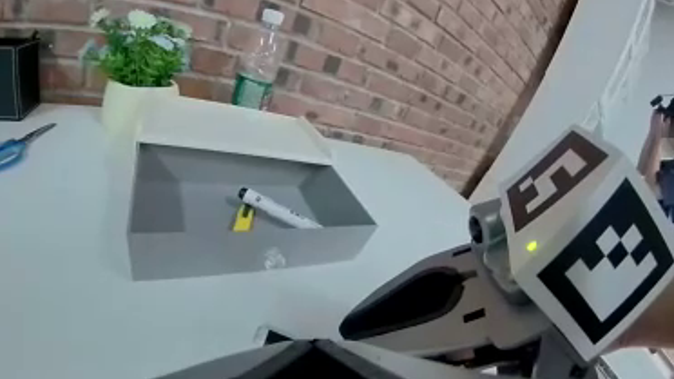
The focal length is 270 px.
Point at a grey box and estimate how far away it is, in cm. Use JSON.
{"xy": [185, 204], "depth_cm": 29.0}
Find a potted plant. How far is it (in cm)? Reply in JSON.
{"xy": [142, 51], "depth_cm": 32.8}
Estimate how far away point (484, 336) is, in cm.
10.7
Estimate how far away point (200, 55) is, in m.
0.47
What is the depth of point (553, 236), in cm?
7.9
